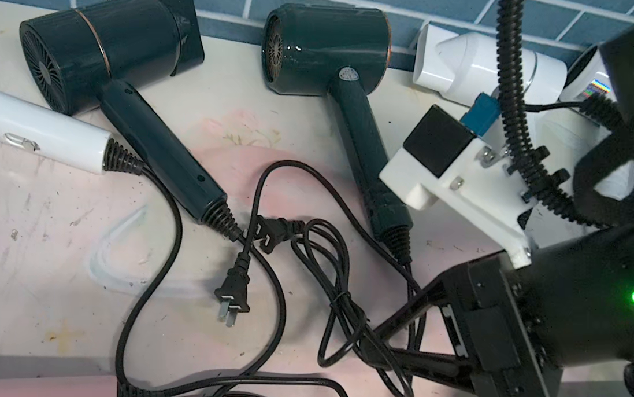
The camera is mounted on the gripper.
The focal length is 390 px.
Q: Could you tell me how far apart the dark green dryer seen at [328, 52] and the point at [482, 223] really are in mm?
A: ~261 mm
Q: what depth is the dark green dryer seen at [328, 52] at
Give it in mm.
A: ~411 mm
Q: Tell which is farther away: the point at [482, 223] or the point at [147, 253].
A: The point at [147, 253]
Q: Which one is deeper in the image, the point at [232, 265] or the point at [12, 344]?
A: The point at [232, 265]
Q: From where the camera stands, is the point at [533, 59] or the point at [73, 238] closer?
A: The point at [73, 238]
